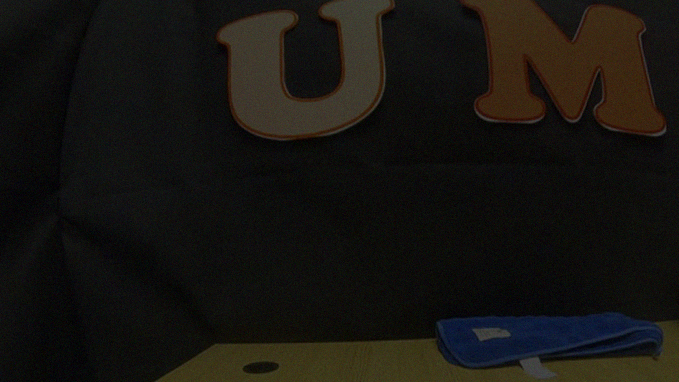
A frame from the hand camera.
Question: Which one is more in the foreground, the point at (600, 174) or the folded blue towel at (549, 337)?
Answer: The folded blue towel at (549, 337)

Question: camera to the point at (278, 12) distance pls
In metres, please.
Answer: 0.693 m

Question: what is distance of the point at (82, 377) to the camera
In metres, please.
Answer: 0.568 m

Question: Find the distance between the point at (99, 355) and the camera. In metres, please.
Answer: 0.612 m

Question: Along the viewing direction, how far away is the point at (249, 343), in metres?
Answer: 0.682 m

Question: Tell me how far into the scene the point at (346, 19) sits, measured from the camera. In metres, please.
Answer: 0.674 m

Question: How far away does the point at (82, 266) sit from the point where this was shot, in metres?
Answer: 0.626 m

